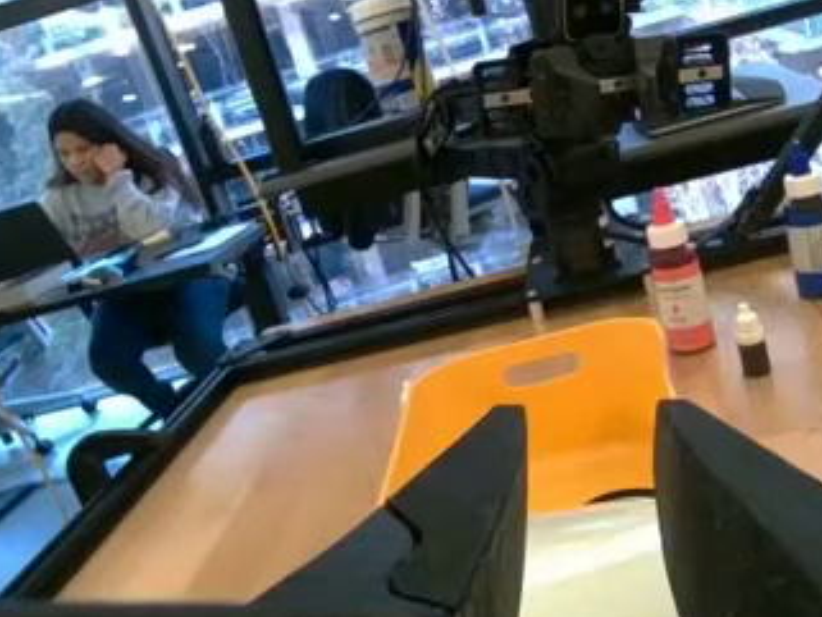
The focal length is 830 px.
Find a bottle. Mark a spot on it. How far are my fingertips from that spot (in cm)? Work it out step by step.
Where the fingertips would meet: pixel (596, 447), depth ≈ 11.0 cm
Bottle: pixel (674, 259), depth ≈ 64.3 cm
Forward = object depth - fingertip depth = 64.3 - 11.0 = 53.3 cm
Right of the fingertips ≈ 11.0 cm
Down from the fingertips ≈ -5.2 cm
Distance = √(forward² + right² + down²) = √(53.3² + 11.0² + (-5.2)²) = 54.7 cm
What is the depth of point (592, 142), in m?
0.680
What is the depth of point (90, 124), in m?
2.589
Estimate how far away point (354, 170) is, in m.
1.218
